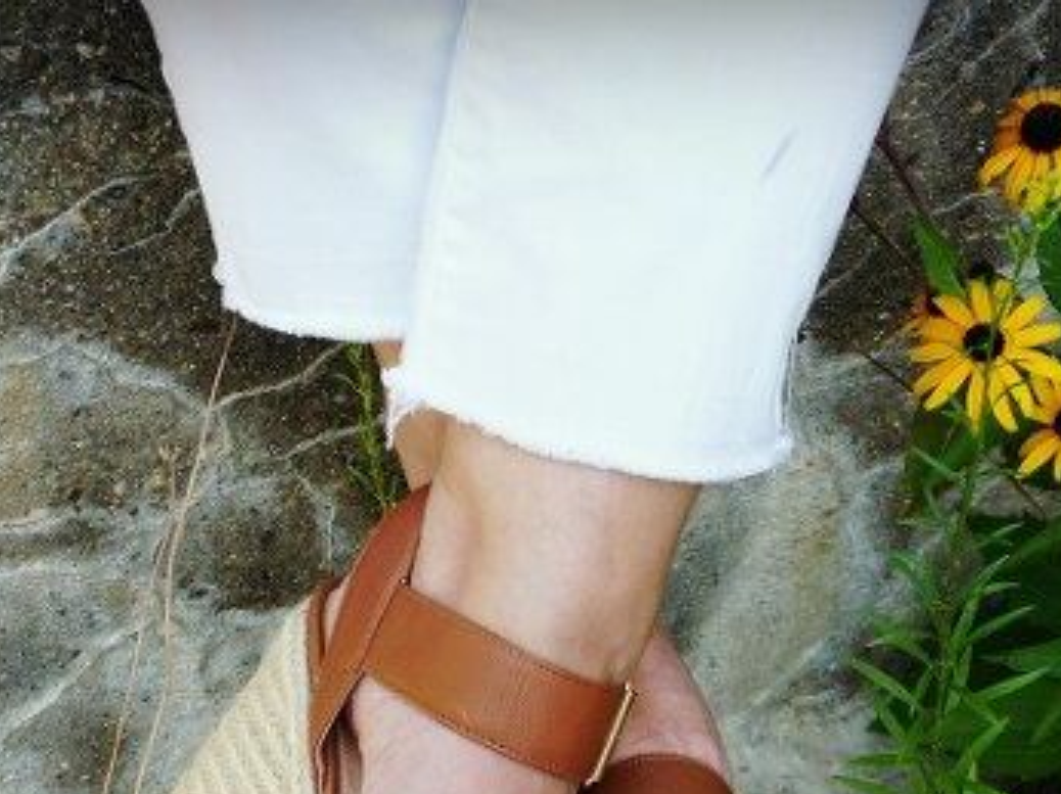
**What's the distance from my viewpoint to the brown leather ankle strap at [458, 666]?**
~84.6 centimetres

**Report the depth value at the spot at [602, 93].**
~74.5 centimetres

**Calculate the distance from the spot at [179, 344] to the brown leather ankle strap at [458, 666].**
~16.8 centimetres

